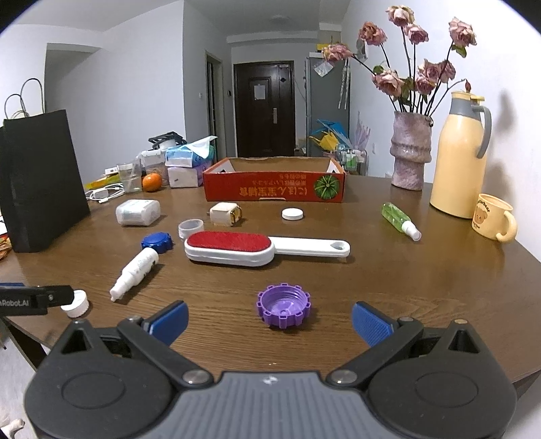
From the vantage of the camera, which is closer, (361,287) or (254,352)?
(254,352)

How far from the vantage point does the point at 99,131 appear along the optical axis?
2667 millimetres

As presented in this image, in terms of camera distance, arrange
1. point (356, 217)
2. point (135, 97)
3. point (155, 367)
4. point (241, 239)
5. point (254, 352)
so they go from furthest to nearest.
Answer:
point (135, 97) > point (356, 217) > point (241, 239) > point (254, 352) > point (155, 367)

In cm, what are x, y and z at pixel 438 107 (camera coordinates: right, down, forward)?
(73.2, -59.7, 80.0)

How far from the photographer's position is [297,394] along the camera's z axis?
0.050 metres

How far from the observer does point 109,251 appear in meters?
0.386

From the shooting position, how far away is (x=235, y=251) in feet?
1.073

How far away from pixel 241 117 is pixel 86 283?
4941mm

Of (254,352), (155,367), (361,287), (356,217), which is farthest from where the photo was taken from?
(356,217)

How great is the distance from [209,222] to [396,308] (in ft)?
1.203

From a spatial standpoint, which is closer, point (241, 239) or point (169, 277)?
point (169, 277)

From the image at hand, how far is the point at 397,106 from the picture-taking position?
4.206 ft

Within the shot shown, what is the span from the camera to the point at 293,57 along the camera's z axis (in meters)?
3.798

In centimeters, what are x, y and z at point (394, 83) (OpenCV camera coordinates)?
(29.3, -38.1, 45.3)

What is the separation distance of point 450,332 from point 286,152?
5054 millimetres

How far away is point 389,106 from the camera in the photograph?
140.6 centimetres

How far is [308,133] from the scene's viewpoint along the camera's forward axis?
119.43 inches

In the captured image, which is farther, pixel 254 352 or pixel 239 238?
pixel 239 238

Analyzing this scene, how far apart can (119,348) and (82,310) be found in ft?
0.819

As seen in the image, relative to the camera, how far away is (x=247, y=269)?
0.333 metres

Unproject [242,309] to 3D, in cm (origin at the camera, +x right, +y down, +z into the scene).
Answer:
(-3.1, 7.2, 26.7)

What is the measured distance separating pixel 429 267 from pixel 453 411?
34.6cm

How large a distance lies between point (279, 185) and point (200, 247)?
10.98 inches
